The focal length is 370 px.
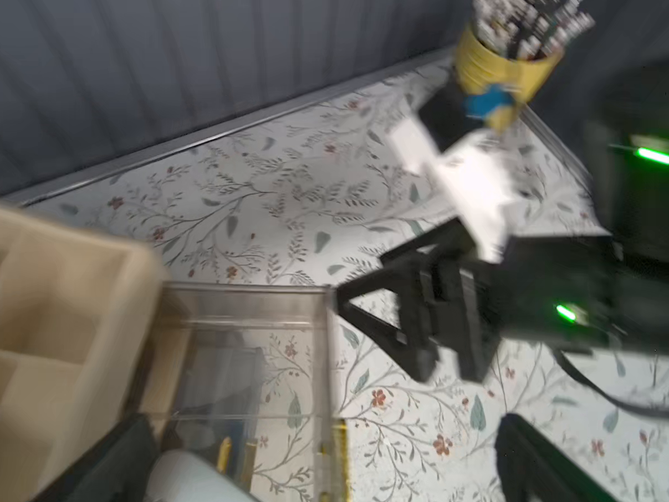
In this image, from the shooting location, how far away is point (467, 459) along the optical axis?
1.316ft

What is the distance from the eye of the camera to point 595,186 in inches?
6.06

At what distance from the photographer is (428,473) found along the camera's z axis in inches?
15.46

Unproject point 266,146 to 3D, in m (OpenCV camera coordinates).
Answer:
(-0.099, -0.145, 0.533)

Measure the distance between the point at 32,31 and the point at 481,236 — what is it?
45.8 centimetres

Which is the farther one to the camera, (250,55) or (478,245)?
(250,55)

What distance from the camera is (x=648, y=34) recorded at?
0.472m

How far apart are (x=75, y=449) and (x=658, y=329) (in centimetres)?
25.3

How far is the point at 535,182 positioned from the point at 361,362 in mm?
361

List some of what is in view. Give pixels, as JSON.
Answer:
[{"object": "clear drawer", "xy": [244, 300]}]

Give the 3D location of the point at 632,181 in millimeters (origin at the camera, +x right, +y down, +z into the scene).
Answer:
(108, -24, 138)

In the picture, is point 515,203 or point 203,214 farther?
point 203,214

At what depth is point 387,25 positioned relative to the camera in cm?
57.2

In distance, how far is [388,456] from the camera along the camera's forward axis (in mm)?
395

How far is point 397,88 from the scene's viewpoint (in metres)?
0.605

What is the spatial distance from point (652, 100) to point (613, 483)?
42.5 cm

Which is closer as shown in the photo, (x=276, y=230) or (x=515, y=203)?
(x=515, y=203)

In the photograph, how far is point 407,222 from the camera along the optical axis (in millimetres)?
505
